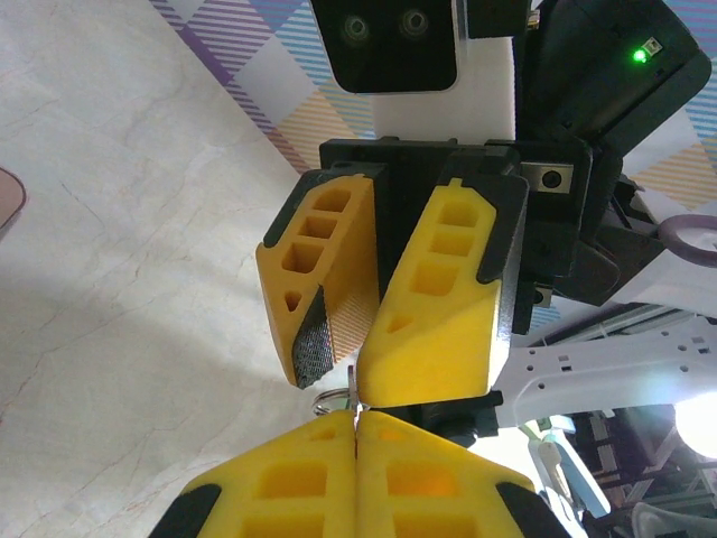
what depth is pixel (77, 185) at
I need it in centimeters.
Around 34.4 centimeters.
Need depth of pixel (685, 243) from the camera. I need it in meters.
Around 0.248 meters.
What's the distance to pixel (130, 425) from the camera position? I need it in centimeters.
Around 29.4 centimeters.
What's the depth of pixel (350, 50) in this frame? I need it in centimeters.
Around 13.6 centimeters.
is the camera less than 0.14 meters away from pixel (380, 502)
Yes.
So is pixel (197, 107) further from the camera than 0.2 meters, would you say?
Yes.
